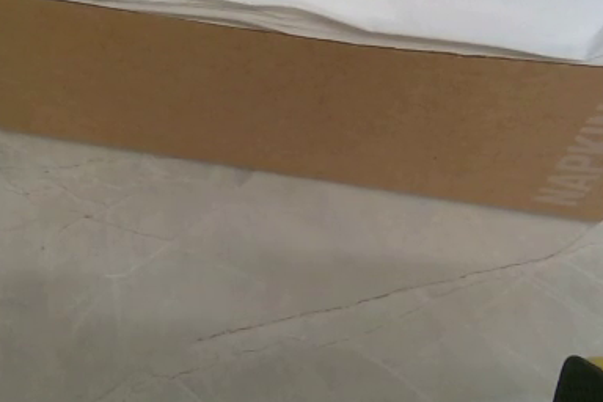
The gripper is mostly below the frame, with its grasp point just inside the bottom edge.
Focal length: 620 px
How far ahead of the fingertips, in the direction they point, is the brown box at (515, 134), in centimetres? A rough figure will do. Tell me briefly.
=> Roughly 7 cm ahead of the tips.
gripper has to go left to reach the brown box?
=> no
